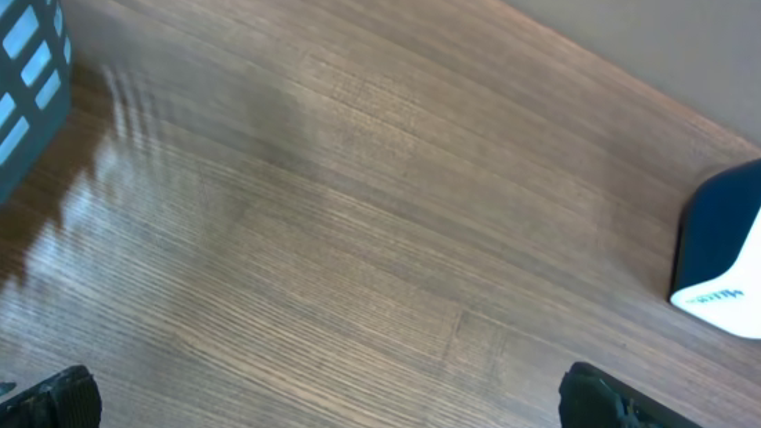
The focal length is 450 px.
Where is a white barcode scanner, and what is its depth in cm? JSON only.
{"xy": [723, 272], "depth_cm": 31.1}
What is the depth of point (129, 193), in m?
0.281
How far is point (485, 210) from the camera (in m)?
0.339
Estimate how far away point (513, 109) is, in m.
0.373
